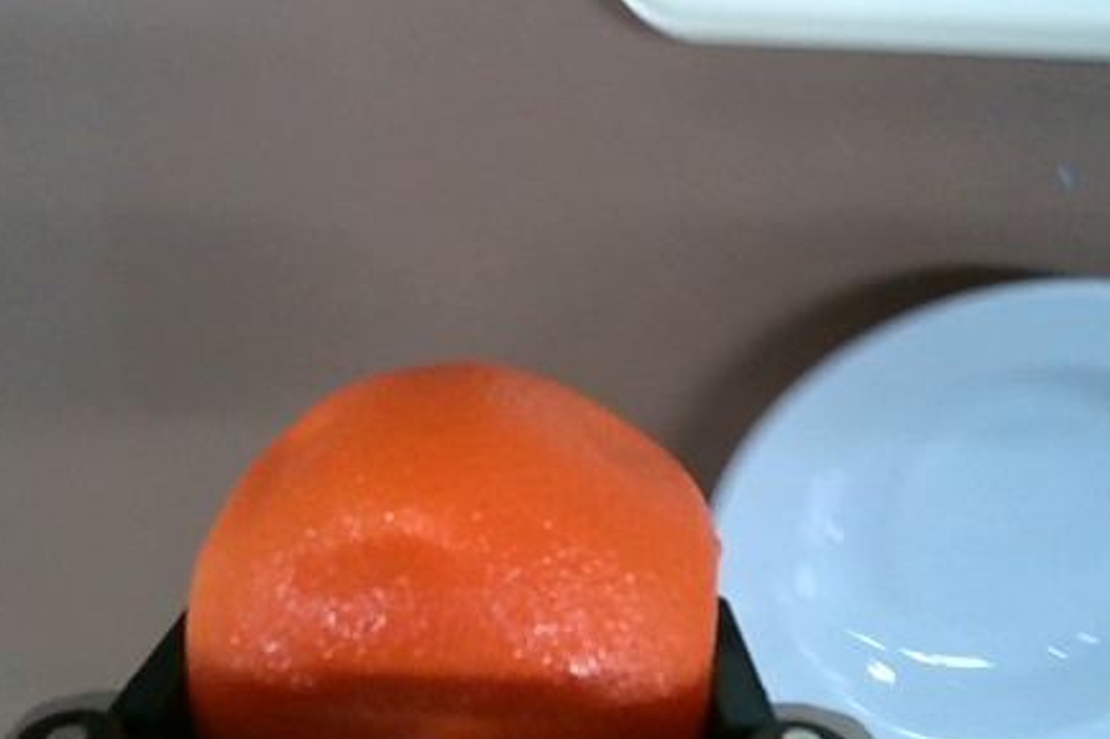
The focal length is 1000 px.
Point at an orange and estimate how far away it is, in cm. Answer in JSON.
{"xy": [451, 614], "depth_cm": 11.7}
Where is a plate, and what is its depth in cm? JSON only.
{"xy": [1031, 525], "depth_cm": 36.2}
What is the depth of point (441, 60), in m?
0.322
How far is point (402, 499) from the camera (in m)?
0.121
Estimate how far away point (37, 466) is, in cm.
38.9
